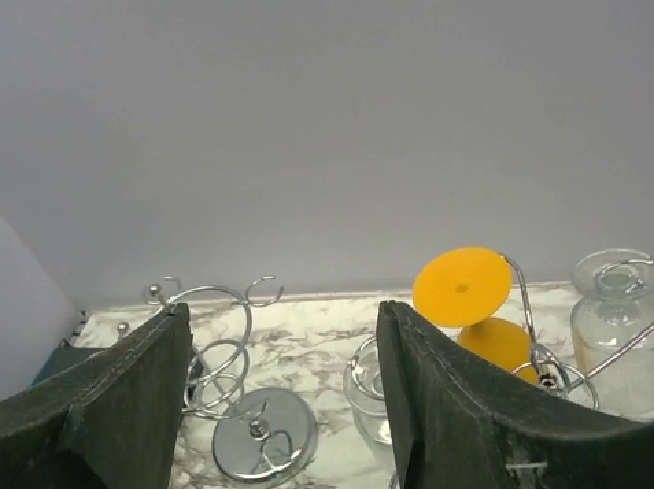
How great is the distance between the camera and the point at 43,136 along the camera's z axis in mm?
799

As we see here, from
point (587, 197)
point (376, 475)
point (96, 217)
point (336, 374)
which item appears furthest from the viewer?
point (96, 217)

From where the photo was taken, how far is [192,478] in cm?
71.9

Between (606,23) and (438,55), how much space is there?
177mm

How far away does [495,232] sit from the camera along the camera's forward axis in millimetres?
790

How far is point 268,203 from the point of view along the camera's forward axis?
821mm

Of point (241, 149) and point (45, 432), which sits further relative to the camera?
point (241, 149)

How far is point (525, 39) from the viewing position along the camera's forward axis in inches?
23.72

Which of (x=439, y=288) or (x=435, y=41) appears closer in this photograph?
(x=439, y=288)

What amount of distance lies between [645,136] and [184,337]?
68.5cm

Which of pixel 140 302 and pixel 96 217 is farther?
pixel 140 302

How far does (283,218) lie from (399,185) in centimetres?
19.1

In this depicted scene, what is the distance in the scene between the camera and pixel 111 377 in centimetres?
9.2

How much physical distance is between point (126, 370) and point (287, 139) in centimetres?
66.2

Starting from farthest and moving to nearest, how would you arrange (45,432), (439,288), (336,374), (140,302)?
1. (140,302)
2. (336,374)
3. (439,288)
4. (45,432)

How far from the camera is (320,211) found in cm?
81.5

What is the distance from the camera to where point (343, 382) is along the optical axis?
778 millimetres

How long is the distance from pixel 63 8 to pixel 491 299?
622mm

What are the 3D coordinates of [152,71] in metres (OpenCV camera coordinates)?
(-0.230, -0.228, 0.699)

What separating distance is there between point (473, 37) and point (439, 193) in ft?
0.727

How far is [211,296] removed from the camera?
98.9 centimetres

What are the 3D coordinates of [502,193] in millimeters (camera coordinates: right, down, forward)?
(240, -69, 744)

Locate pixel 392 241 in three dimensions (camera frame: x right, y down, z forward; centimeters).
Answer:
(10.1, -0.4, 83.3)
